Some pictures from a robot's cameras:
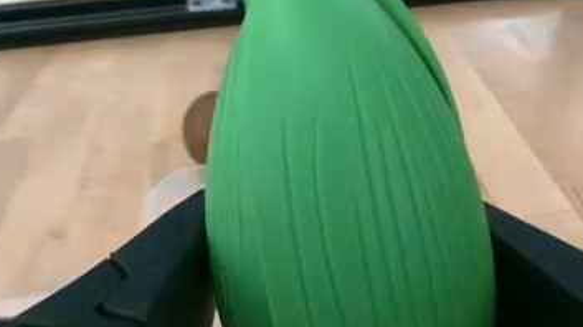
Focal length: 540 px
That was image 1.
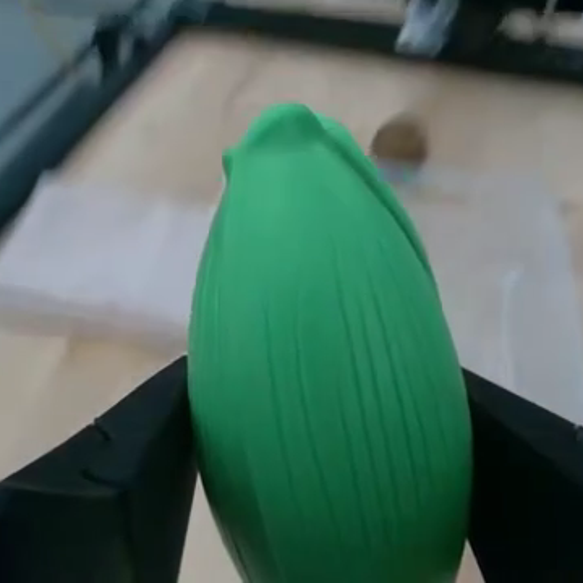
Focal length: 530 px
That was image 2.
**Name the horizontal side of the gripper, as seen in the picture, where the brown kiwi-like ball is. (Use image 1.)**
Left

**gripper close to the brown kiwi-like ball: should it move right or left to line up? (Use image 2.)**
Right

